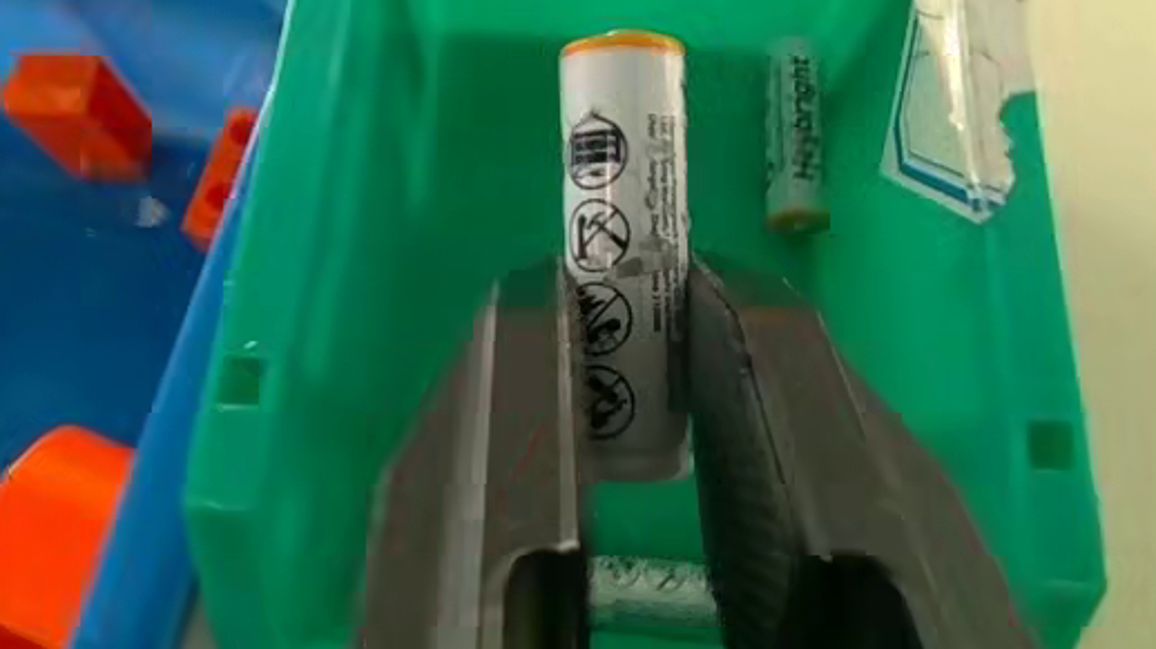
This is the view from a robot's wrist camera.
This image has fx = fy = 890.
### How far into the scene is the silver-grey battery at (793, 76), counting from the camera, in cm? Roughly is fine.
~21 cm

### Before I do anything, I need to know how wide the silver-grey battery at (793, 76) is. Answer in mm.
~13 mm

